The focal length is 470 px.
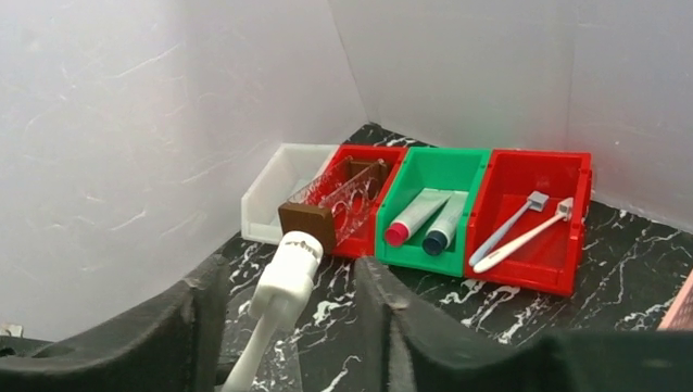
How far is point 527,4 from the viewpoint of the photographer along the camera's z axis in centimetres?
56.9

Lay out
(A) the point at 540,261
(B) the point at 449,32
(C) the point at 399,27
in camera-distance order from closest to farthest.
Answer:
1. (A) the point at 540,261
2. (B) the point at 449,32
3. (C) the point at 399,27

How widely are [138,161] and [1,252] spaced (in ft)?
0.709

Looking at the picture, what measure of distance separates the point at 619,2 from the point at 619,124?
0.472ft

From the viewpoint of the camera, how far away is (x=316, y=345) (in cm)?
60.7

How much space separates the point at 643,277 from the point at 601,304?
0.196 ft

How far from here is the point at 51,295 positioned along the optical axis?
0.654m

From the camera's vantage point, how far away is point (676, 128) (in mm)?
533

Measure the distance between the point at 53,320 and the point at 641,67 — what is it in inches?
32.66

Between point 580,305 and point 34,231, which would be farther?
point 34,231

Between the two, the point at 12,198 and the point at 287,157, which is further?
the point at 287,157

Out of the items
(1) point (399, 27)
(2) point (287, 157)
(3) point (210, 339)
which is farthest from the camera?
(2) point (287, 157)

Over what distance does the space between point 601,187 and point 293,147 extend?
47.0 centimetres

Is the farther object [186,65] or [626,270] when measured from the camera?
[186,65]

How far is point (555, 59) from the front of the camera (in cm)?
58.6

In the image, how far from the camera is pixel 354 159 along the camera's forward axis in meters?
0.757

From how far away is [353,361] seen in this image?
22.71 inches

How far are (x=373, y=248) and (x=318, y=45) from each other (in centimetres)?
38.5

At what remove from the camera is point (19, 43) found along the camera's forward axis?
20.98 inches

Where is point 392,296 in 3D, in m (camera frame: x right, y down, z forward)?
(0.010, 0.022, 0.105)

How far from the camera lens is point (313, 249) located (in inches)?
5.53

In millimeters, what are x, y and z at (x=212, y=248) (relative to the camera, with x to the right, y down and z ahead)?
(-238, 92, 813)

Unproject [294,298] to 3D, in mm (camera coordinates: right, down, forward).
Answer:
(-15, 29, 132)
